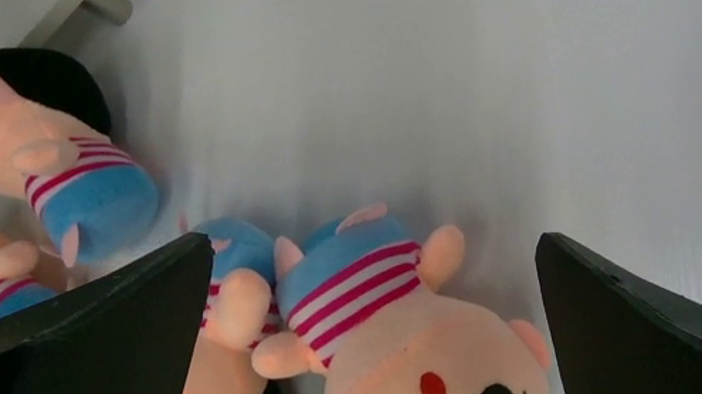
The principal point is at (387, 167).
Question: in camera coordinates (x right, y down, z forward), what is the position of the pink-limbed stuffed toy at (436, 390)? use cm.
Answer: 2.2, 10.0, 24.7

